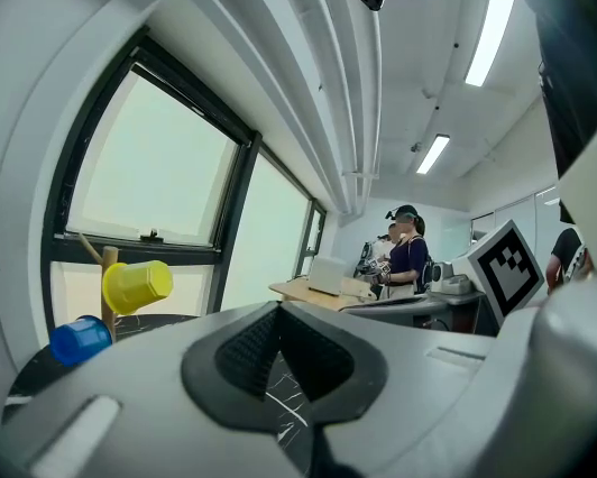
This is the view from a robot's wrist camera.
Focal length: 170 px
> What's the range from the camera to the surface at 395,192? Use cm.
411.1 cm
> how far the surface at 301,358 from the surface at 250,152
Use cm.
118.5 cm
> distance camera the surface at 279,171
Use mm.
1577 mm
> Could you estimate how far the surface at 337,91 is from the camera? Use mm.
771 mm
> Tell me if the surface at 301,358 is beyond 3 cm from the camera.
yes
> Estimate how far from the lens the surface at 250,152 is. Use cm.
102.0 cm
